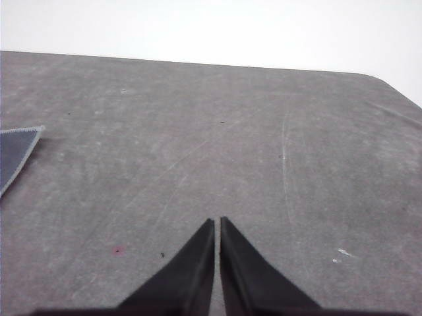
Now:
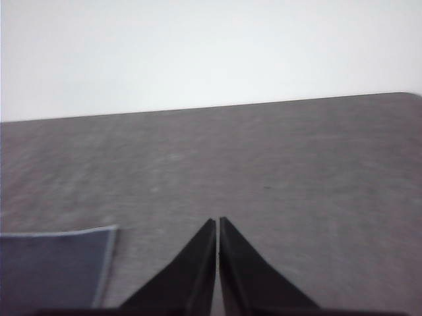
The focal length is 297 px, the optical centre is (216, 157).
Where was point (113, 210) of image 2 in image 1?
[43, 123]
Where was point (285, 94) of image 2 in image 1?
[249, 59]
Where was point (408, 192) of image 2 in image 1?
[361, 136]
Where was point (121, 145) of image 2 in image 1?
[67, 77]
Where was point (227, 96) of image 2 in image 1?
[191, 53]
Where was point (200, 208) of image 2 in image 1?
[147, 130]
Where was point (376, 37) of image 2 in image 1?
[339, 12]
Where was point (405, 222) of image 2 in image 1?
[357, 156]
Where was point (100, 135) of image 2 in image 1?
[44, 68]
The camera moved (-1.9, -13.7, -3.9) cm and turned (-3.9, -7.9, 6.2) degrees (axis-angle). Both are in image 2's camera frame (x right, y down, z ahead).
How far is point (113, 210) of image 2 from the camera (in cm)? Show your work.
In image 1: (43, 123)
Lens distortion: small
Corrected for the turn = (43, 123) rotated by (3.9, 7.9, -6.2) degrees = (89, 121)
Shift in y = 121 - 210 = -89 px
Pixels from centre = 121 - 157 = -36 px
Depth = (focal length · move down - pixels from centre · move ahead) / shift = (297 · (-13.7) - (-36) · (-3.9)) / (-89) = (-4068.9 - 140.4) / (-89) = -4209.3 / (-89) = 47.3 cm
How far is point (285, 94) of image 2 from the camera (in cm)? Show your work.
In image 1: (249, 59)
Lens distortion: small
Corrected for the turn = (249, 59) rotated by (3.9, 7.9, -6.2) degrees = (280, 28)
Shift in y = 28 - 94 = -66 px
Pixels from centre = 28 - 157 = -129 px
Depth = (focal length · move down - pixels from centre · move ahead) / shift = (297 · (-13.7) - (-129) · (-3.9)) / (-66) = (-4068.9 - 503.1) / (-66) = -4572 / (-66) = 69.3 cm
